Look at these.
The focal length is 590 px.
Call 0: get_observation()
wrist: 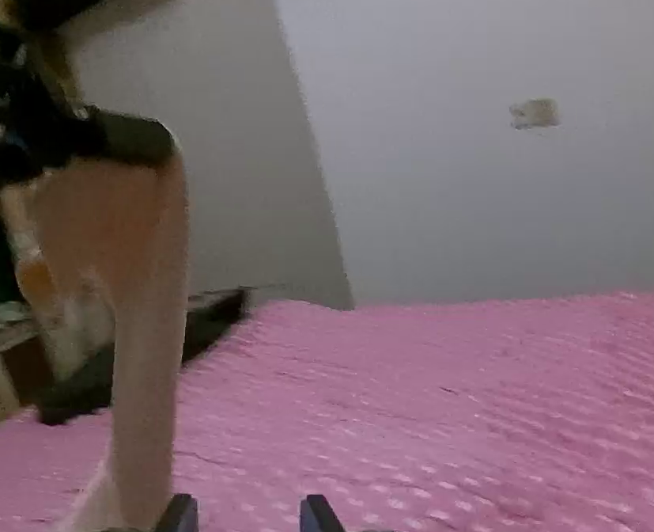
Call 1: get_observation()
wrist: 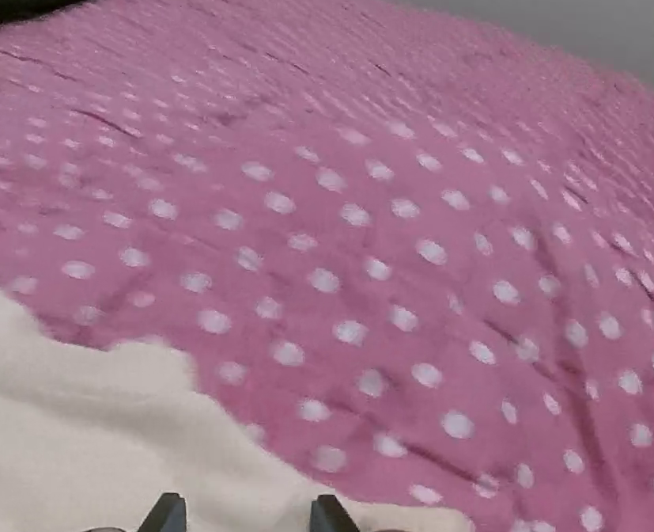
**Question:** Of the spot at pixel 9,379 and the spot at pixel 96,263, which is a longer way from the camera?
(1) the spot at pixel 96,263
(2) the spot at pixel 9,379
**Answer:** (1) the spot at pixel 96,263

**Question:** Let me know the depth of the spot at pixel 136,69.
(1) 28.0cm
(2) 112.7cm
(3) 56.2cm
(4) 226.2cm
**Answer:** (3) 56.2cm

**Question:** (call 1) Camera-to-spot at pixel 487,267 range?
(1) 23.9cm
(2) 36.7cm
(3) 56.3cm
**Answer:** (1) 23.9cm

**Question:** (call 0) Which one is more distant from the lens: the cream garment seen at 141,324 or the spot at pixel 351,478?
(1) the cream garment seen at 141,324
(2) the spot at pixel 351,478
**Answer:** (2) the spot at pixel 351,478

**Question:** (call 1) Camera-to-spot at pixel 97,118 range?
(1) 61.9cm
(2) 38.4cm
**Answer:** (2) 38.4cm

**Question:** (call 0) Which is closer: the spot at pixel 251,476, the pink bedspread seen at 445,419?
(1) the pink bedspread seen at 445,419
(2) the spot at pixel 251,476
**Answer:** (2) the spot at pixel 251,476

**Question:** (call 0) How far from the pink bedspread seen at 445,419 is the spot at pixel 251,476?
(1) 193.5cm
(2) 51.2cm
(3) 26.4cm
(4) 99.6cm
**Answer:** (3) 26.4cm

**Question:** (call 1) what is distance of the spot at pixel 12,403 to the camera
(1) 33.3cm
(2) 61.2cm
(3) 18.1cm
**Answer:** (3) 18.1cm

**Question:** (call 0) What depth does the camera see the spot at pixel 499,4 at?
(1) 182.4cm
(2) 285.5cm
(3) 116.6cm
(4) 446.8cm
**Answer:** (1) 182.4cm

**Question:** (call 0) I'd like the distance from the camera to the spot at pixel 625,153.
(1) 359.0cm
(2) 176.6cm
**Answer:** (2) 176.6cm

